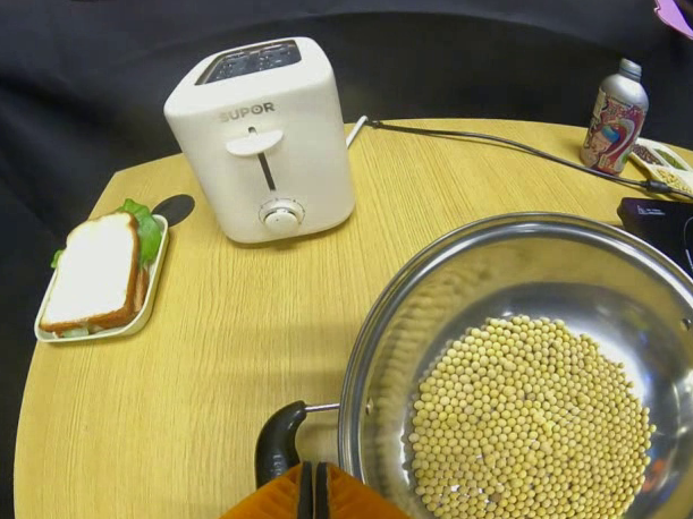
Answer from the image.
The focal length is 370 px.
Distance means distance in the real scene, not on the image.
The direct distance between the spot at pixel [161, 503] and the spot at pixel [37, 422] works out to 6.3 in.
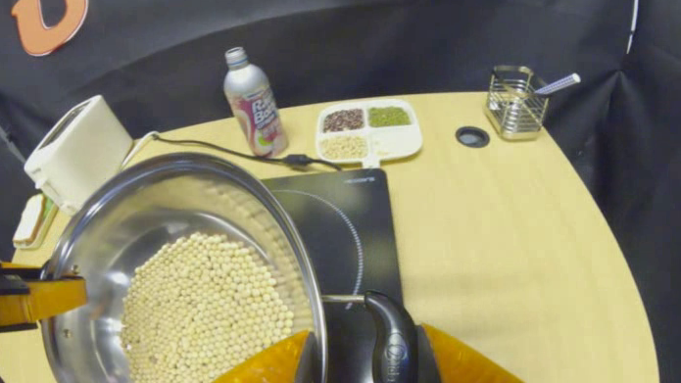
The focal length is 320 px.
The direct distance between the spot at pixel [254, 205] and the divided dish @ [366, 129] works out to 12.6 in.
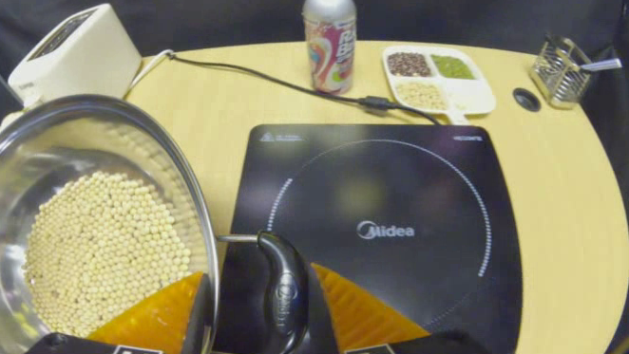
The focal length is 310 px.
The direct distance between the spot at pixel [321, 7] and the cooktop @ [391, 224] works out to 10.7 in.
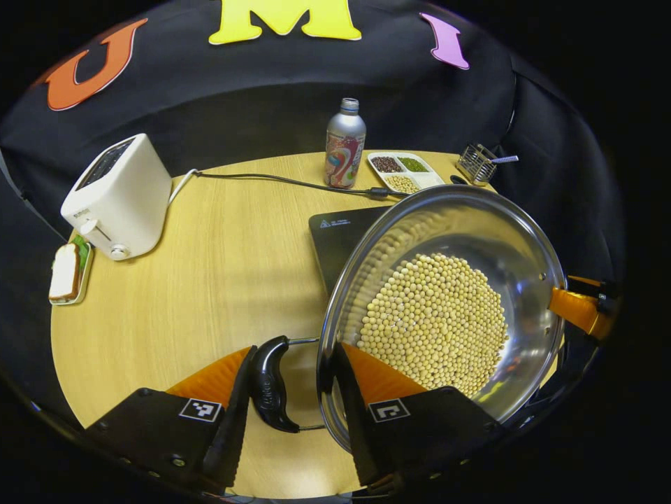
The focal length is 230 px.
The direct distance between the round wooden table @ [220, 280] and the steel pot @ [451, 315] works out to 10.1 in.
